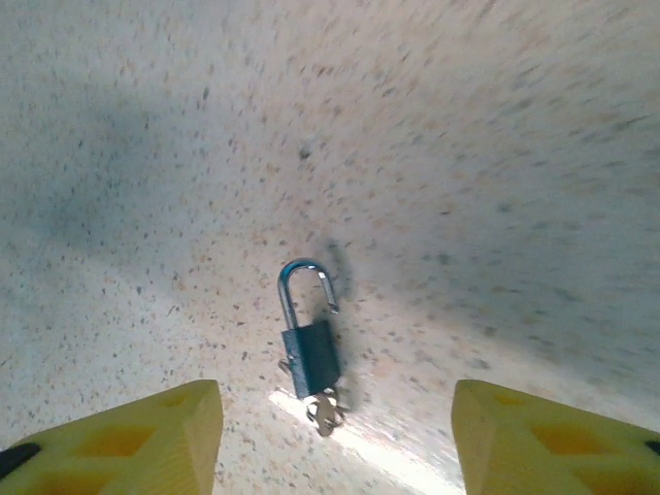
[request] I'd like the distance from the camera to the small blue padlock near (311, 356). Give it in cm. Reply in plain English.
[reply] Estimated at 14.6 cm.
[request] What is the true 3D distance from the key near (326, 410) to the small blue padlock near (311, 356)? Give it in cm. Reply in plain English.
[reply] It comes to 3.1 cm.
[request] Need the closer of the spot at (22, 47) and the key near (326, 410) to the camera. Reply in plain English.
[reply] The key near (326, 410) is in front.
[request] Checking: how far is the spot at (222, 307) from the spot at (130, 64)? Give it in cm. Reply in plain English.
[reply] It's about 14.3 cm.
